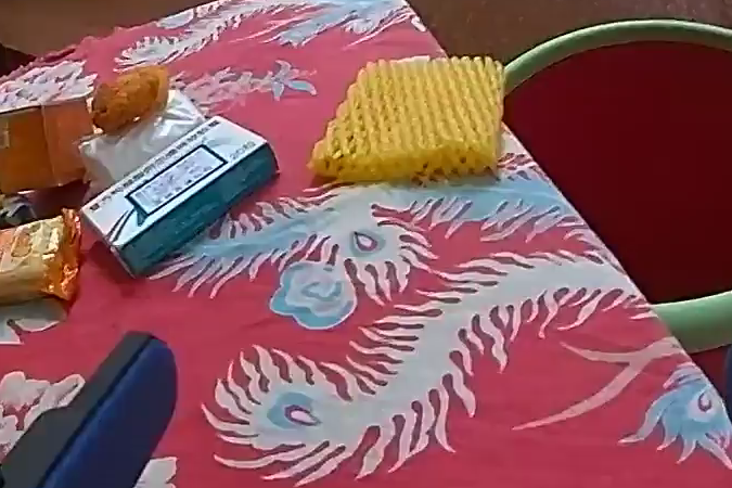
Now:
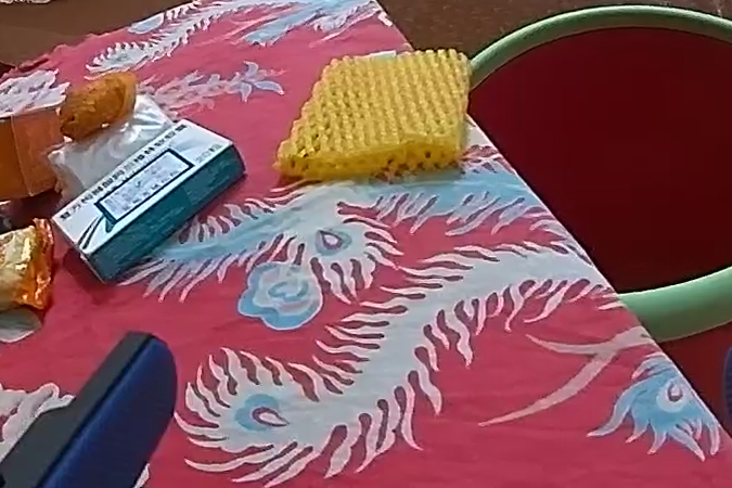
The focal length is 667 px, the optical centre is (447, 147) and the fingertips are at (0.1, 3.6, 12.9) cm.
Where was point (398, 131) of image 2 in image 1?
[434, 136]
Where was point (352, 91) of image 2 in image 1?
[388, 95]
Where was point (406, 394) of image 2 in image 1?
[440, 396]
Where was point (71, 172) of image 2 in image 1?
[101, 164]
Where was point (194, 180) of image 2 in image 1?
[228, 177]
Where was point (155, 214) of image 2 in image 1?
[187, 209]
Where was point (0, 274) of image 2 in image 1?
[26, 263]
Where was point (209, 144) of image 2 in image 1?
[243, 142]
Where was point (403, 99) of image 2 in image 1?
[439, 104]
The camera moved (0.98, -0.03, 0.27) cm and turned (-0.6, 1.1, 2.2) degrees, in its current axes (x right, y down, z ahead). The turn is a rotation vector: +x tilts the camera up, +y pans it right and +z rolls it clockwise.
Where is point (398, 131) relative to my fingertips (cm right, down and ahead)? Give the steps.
In image 1: (434, 136)
Lens distortion: small
Without the rotation = (434, 136) rotated by (0.6, -1.1, -2.2) degrees = (421, 130)
Disparity in x = 421 − 398 = 23 px
Pixels from centre = 421 − 447 = -26 px
Depth = (focal length × move right − pixels from centre × move ahead) / disparity = (667 × 0.98 − (-26) × 0.27) / 23 = (653.66 − (-7.02)) / 23 = 660.68 / 23 = 28.7 cm
Right of the camera = (x − centre x) × depth / focal length = (398 − 447) × 28.7 / 667 = -2.1 cm
Down from the camera = (y − centre y) × depth / focal length = (131 − 147) × 28.7 / 667 = -0.7 cm
Offset = (right, down, depth) − fingertips = (-2.1, -0.7, 28.7) − (0.1, 3.6, 12.9) = (-2.2, -4.3, 15.8) cm
Would the fingertips close on that exact spot? no
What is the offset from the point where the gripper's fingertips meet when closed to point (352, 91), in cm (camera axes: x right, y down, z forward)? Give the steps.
In image 1: (388, 95)
Lens distortion: small
Without the rotation = (388, 95) rotated by (0.6, -1.1, -2.2) degrees = (373, 90)
Disparity in x = 373 − 352 = 21 px
Pixels from centre = 373 − 447 = -74 px
Depth = (focal length × move right − pixels from centre × move ahead) / disparity = (667 × 0.98 − (-74) × 0.27) / 21 = (653.66 − (-19.98)) / 21 = 673.64 / 21 = 32.1 cm
Right of the camera = (x − centre x) × depth / focal length = (352 − 447) × 32.1 / 667 = -4.6 cm
Down from the camera = (y − centre y) × depth / focal length = (91 − 147) × 32.1 / 667 = -2.7 cm
Offset = (right, down, depth) − fingertips = (-4.6, -2.7, 32.1) − (0.1, 3.6, 12.9) = (-4.7, -6.3, 19.2) cm
Would the fingertips close on that exact spot? no
